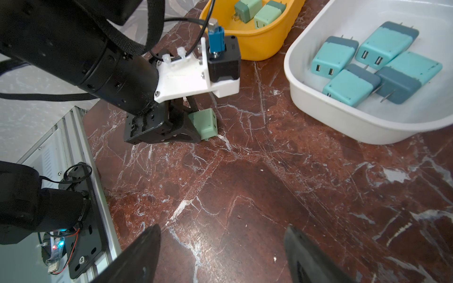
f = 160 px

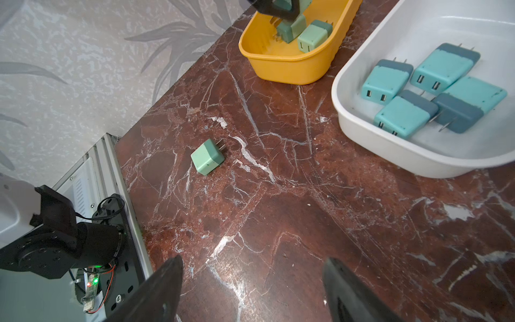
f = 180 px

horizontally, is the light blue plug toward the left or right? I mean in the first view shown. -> Right
